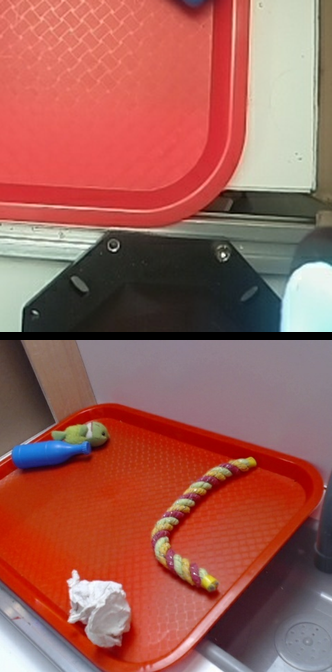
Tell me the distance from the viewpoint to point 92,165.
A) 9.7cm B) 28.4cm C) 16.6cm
B
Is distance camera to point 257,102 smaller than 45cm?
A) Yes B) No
A
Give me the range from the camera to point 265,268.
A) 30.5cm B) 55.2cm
A
